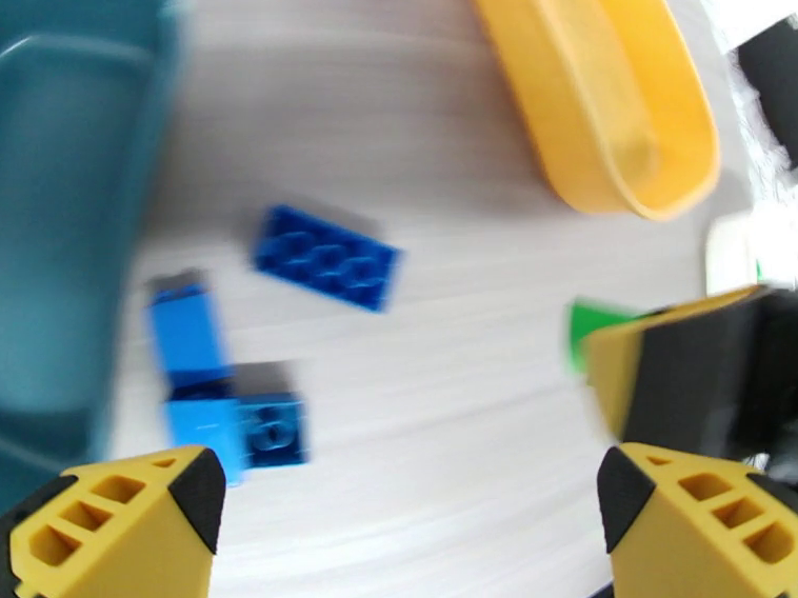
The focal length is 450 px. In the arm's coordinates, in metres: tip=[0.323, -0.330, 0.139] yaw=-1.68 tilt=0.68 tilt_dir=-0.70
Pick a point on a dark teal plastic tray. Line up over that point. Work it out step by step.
Dark teal plastic tray: pixel (72, 43)
Where the gripper would land: (299, 393)
Gap right in the image ≈ -0.135 m
Gap up in the image ≈ 0.171 m
Image right, in the arm's axes = (cos(yaw), sin(yaw)) = (cos(-1.68), sin(-1.68)) = (-0.109, -0.994)
Image up, in the arm's axes = (-sin(yaw), cos(yaw)) = (0.994, -0.109)
Move = gap right · image right + gap up · image up = -0.135 · (-0.109, -0.994) + 0.171 · (0.994, -0.109) = (0.185, 0.116) m
New position = tip + move = (0.323, -0.330) + (0.185, 0.116) = (0.508, -0.214) m
Distance to move = √(0.185² + 0.116²) = 0.218 m
Lined up to begin with (within 0.02 m)? 0.218 ≥ 0.02, so no
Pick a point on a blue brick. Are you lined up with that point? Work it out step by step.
Blue brick: pixel (308, 252)
Where the gripper would land: (299, 393)
Gap right in the image ≈ 0.003 m
Gap up in the image ≈ 0.064 m
Image right, in the arm's axes = (cos(yaw), sin(yaw)) = (cos(-1.68), sin(-1.68)) = (-0.109, -0.994)
Image up, in the arm's axes = (-sin(yaw), cos(yaw)) = (0.994, -0.109)
Move = gap right · image right + gap up · image up = 0.003 · (-0.109, -0.994) + 0.064 · (0.994, -0.109) = (0.063, -0.010) m
New position = tip + move = (0.323, -0.330) + (0.063, -0.010) = (0.386, -0.340) m
Distance to move = √(0.063² + (-0.010)²) = 0.064 m
Lined up (within 0.02 m)? 0.064 ≥ 0.02, so no
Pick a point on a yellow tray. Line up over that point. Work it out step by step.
Yellow tray: pixel (595, 58)
Where the gripper would land: (299, 393)
Gap right in the image ≈ 0.222 m
Gap up in the image ≈ 0.234 m
Image right, in the arm's axes = (cos(yaw), sin(yaw)) = (cos(-1.68), sin(-1.68)) = (-0.109, -0.994)
Image up, in the arm's axes = (-sin(yaw), cos(yaw)) = (0.994, -0.109)
Move = gap right · image right + gap up · image up = 0.222 · (-0.109, -0.994) + 0.234 · (0.994, -0.109) = (0.208, -0.246) m
New position = tip + move = (0.323, -0.330) + (0.208, -0.246) = (0.531, -0.576) m
Distance to move = √(0.208² + (-0.246)²) = 0.322 m
Lined up to begin with (within 0.02 m)? 0.322 ≥ 0.02, so no
